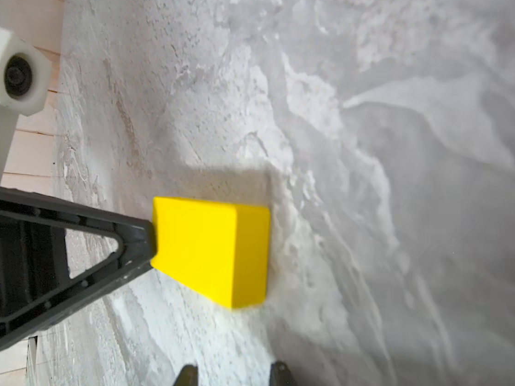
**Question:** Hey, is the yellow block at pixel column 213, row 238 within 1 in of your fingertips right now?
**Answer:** No

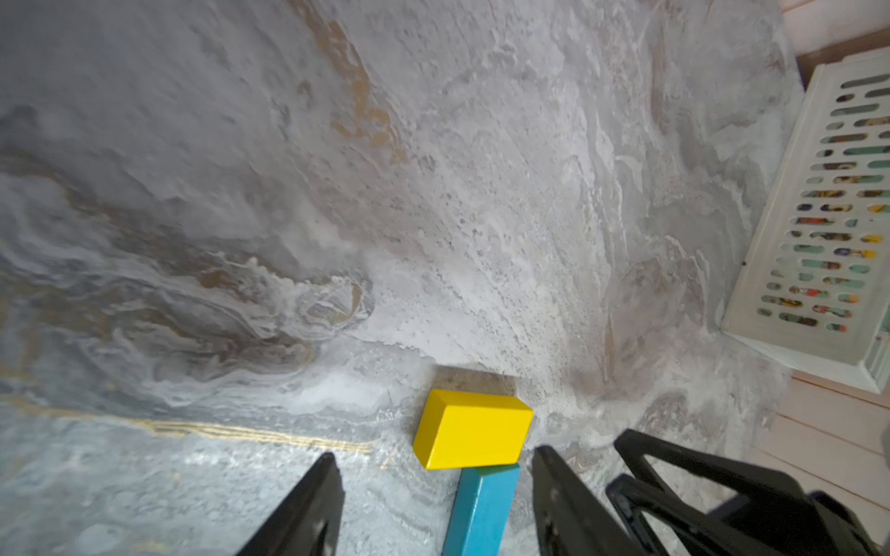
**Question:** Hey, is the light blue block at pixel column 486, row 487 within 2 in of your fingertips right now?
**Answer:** No

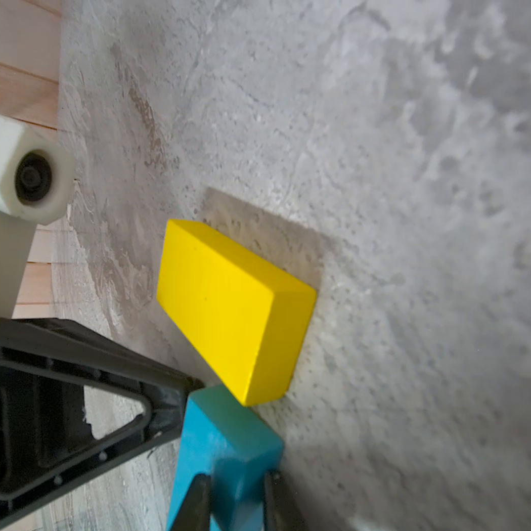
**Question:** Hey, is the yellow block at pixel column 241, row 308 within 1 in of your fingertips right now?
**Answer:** No

